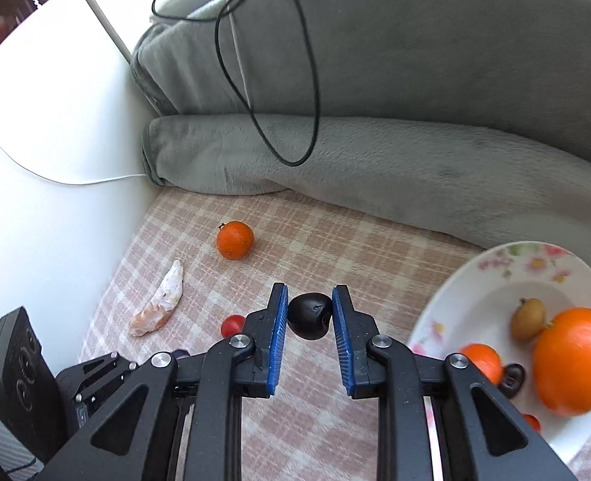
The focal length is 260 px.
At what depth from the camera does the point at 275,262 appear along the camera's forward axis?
23.1 cm

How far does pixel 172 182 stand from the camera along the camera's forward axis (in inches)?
13.16

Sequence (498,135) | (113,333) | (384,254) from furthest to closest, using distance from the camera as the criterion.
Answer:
1. (113,333)
2. (384,254)
3. (498,135)

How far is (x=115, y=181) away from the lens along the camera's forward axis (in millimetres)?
319

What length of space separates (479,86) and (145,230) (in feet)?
1.379

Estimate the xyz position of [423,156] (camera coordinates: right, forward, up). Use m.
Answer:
(0.087, 0.153, 0.056)

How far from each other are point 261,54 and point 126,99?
25.8 centimetres

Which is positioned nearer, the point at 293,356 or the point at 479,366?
the point at 479,366

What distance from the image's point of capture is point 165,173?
32.6 centimetres

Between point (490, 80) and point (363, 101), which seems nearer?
point (490, 80)

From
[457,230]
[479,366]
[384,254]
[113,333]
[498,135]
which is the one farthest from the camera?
[113,333]

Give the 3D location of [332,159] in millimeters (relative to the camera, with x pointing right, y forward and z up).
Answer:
(28, 189, 62)

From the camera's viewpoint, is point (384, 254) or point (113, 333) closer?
point (384, 254)

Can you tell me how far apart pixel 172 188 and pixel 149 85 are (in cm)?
16.4

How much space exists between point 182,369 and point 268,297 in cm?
14.5

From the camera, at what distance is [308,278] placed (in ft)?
0.696

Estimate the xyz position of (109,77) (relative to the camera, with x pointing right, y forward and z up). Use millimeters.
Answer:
(-278, 245, 231)

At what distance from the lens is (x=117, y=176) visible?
31.8cm

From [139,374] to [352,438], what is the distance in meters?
0.151

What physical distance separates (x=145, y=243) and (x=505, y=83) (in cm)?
42.5

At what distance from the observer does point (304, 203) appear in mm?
252

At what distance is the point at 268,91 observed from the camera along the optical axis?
21.6 centimetres

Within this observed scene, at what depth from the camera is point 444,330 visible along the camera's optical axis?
13.2cm
